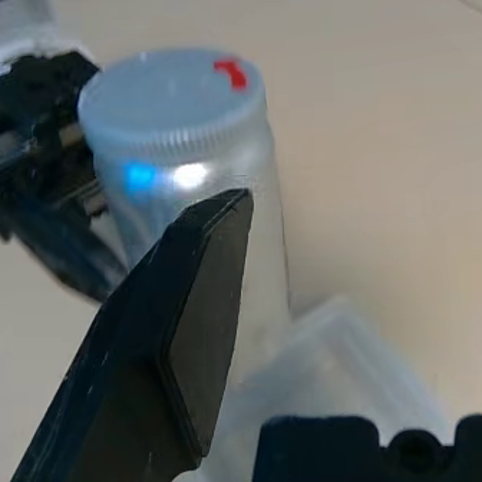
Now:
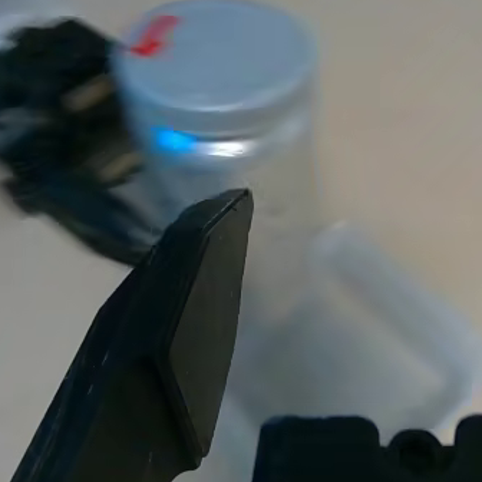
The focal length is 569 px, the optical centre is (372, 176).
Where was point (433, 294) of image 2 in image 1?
[410, 360]
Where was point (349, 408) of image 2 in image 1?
hidden
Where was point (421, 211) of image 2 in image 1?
[410, 270]
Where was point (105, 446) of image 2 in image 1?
on the gripper
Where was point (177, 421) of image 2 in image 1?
on the gripper
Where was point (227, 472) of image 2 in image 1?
out of view
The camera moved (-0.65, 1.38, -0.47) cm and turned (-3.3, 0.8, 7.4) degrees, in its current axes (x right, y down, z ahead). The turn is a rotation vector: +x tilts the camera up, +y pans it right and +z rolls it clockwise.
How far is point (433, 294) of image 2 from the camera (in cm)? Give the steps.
Match in image 1: (410, 360)
Lens distortion: small
Without the rotation = (410, 360) rotated by (3.3, -0.8, -7.4) degrees = (422, 319)
Parallax in y = 319 - 294 = 25 px
Pixels from centre = 319 - 176 = 143 px
Depth = (focal length · move down - pixels from centre · move ahead) / parallax = (569 · 1.38 - 143 · (-0.47)) / 25 = (785.22 - (-67.21)) / 25 = 852.43 / 25 = 34.1 cm
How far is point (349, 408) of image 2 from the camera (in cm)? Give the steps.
Match in image 1: hidden, so can't triangulate
Estimated depth ≈ 29.2 cm
